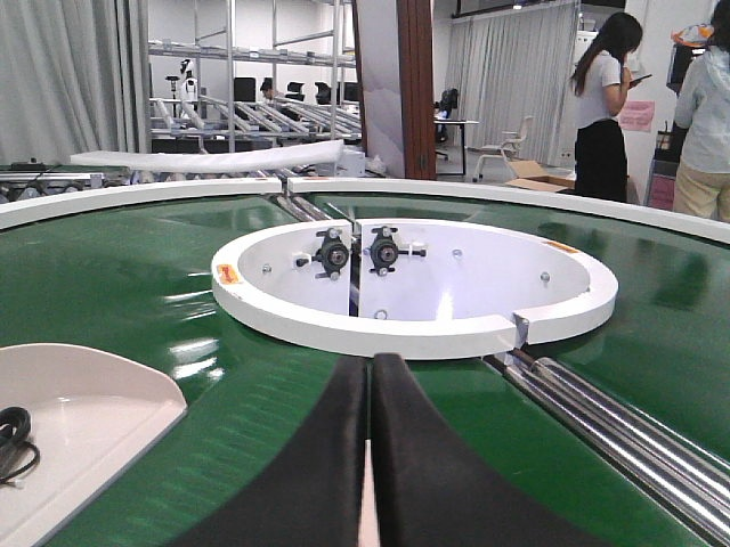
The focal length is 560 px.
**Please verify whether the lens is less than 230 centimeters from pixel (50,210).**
Yes

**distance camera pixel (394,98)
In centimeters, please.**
It's about 211.4 centimeters away.

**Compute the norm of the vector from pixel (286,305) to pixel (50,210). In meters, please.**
Roughly 0.781 meters in a straight line.

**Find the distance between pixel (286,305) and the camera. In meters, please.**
0.704 meters or so.

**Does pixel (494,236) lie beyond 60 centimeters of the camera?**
Yes

